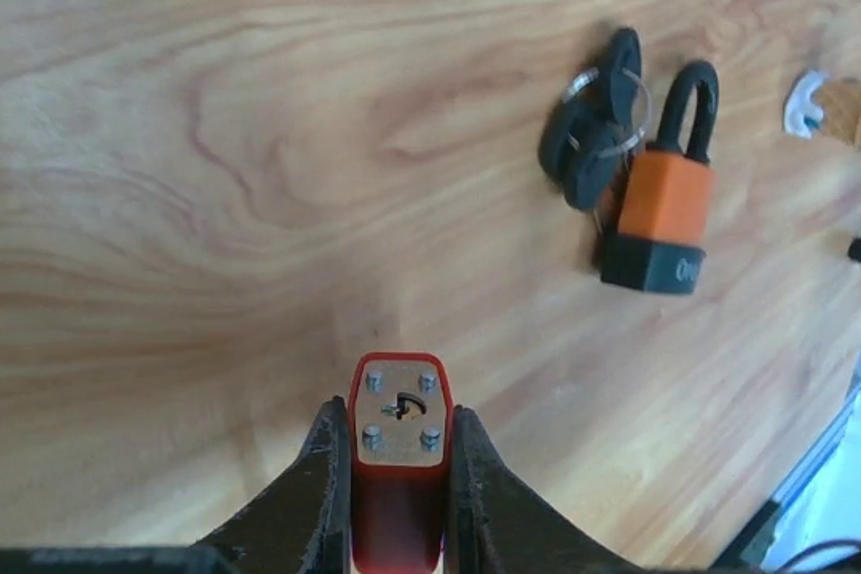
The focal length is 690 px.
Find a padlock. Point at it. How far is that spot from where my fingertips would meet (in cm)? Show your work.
Where the fingertips would meet: at (406, 422), depth ≈ 14.9 cm
Padlock: at (651, 246), depth ≈ 20.5 cm
Forward = object depth - fingertip depth = 20.5 - 14.9 = 5.6 cm
Right of the fingertips ≈ 7.2 cm
Down from the fingertips ≈ -4.6 cm
Distance = √(forward² + right² + down²) = √(5.6² + 7.2² + (-4.6)²) = 10.2 cm
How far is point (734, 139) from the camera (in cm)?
26.8
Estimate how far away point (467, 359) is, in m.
0.195
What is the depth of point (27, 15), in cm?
9.3
